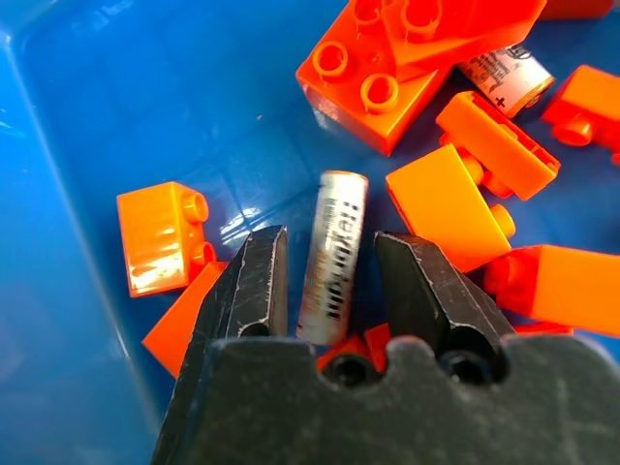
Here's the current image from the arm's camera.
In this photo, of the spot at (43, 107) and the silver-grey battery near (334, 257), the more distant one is the spot at (43, 107).
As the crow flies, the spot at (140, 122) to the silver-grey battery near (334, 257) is 8.0 cm.
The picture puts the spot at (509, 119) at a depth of 10.6 cm.
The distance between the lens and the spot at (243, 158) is 11.8 cm.
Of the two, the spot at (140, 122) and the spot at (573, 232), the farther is the spot at (140, 122).
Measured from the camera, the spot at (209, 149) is 12.0 cm away.
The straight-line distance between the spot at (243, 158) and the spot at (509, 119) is 7.7 cm.
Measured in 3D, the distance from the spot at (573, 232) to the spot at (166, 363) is 11.1 cm.
